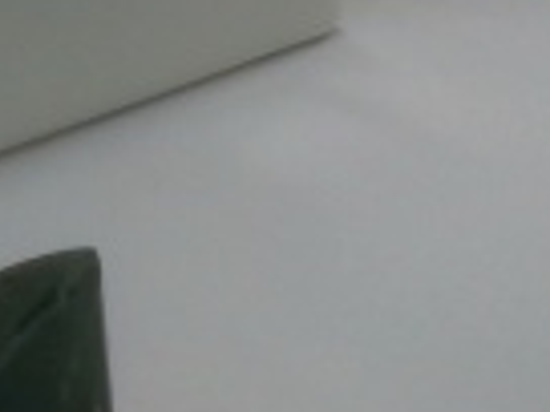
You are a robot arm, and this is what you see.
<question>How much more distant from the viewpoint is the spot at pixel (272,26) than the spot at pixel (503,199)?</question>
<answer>0.112 meters</answer>
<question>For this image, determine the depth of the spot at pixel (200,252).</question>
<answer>0.320 meters</answer>
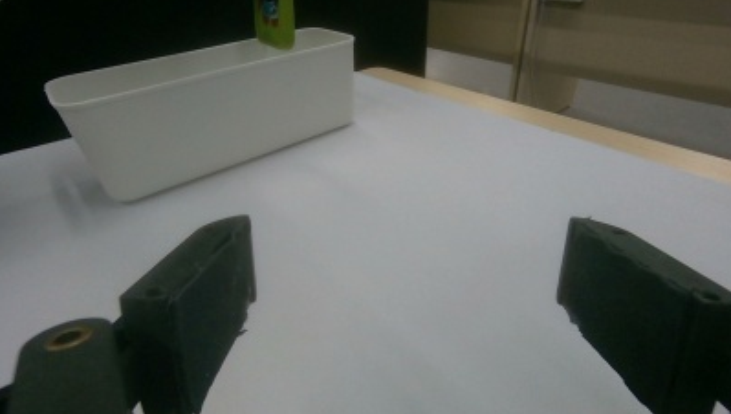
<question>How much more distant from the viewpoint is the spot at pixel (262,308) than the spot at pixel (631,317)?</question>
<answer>0.170 meters</answer>
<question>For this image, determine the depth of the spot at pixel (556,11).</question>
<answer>1.544 meters</answer>
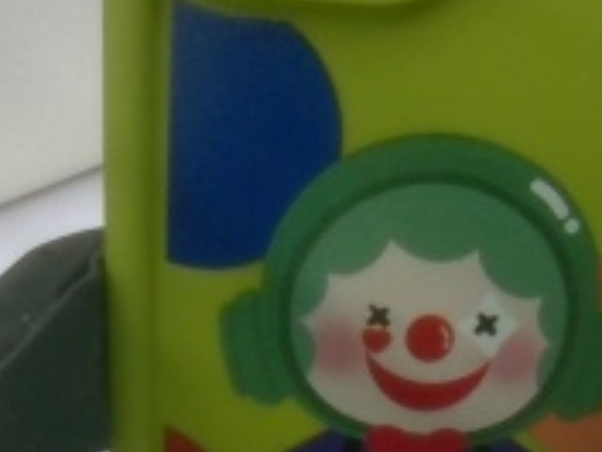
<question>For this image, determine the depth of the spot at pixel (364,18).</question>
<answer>0.071 meters</answer>
